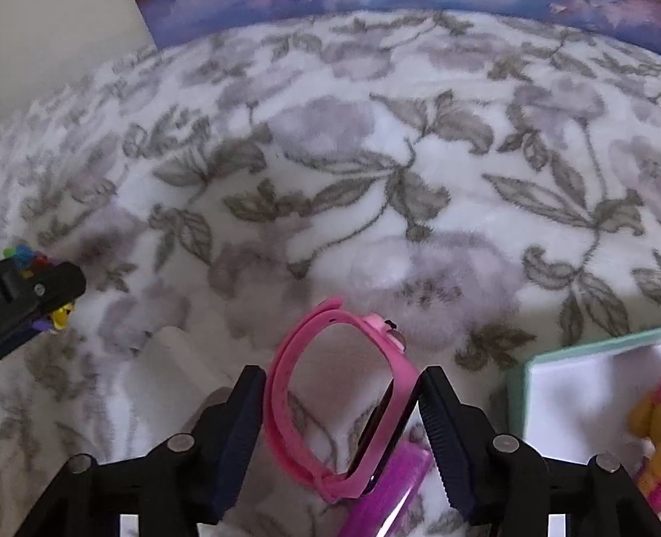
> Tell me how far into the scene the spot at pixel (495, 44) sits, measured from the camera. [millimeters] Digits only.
215
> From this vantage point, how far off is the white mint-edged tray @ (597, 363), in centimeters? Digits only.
12.3
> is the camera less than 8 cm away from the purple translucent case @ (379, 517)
nope
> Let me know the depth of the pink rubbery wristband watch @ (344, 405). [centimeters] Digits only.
14.5
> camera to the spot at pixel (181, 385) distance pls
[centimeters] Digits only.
13.7
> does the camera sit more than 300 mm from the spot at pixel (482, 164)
nope
